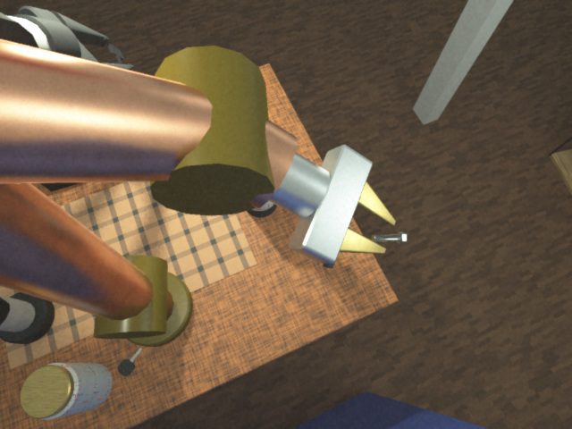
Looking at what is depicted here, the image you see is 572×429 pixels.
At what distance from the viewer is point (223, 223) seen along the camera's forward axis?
2.741 feet

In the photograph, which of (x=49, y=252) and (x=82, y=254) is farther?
(x=82, y=254)

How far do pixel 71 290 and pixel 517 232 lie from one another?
76.77 inches

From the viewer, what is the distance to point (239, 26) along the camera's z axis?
2281 mm

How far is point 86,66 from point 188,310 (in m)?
0.568

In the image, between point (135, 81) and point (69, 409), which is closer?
point (135, 81)

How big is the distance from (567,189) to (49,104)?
2.287m

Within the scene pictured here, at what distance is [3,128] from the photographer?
199mm

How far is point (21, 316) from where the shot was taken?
689 millimetres

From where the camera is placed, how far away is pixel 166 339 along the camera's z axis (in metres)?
0.715

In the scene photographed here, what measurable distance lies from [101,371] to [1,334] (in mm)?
207

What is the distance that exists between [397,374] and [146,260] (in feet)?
4.350

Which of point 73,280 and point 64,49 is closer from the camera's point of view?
point 73,280

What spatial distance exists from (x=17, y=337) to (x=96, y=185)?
34.0 cm

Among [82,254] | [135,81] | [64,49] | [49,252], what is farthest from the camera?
[64,49]

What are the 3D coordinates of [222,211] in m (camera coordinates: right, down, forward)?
(-0.064, -0.003, 0.388)

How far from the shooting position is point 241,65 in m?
0.346

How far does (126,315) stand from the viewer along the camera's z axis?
1.848 feet

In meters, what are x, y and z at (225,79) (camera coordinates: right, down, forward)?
(-0.052, -0.116, 0.331)

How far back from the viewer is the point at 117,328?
574mm

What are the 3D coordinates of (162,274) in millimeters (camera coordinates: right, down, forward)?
(-208, 101, 643)

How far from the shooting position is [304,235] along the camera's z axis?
0.387m

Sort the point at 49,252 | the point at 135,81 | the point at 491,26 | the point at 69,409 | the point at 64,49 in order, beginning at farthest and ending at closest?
the point at 491,26
the point at 69,409
the point at 64,49
the point at 49,252
the point at 135,81
